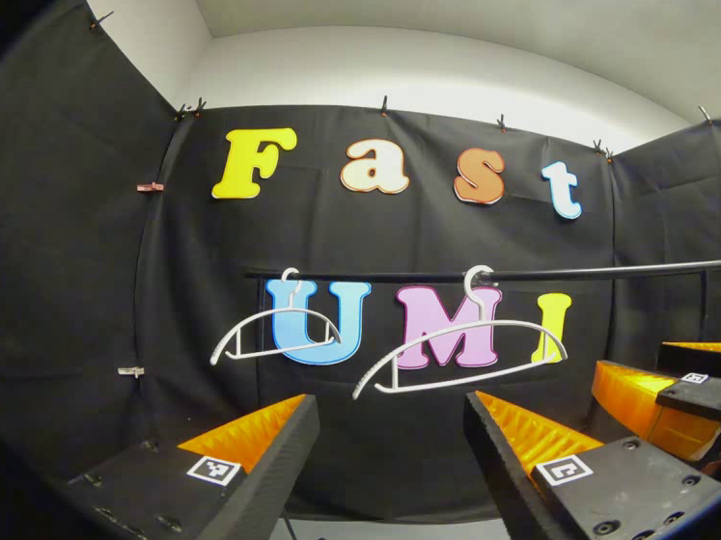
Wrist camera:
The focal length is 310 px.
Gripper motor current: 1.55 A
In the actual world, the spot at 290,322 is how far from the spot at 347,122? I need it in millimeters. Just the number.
821
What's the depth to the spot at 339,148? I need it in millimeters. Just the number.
1006
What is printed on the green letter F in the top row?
The letter F is yellow, not green, and nothing appears to be printed on it.
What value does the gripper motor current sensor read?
1.55 A
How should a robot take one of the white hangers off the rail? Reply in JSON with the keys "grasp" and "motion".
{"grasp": "grip the hanger gently near the base of its hook", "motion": "lift it until the hook clears the rail, then pull it away"}
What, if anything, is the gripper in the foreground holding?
It isn't holding anything; its jaws are open and empty.
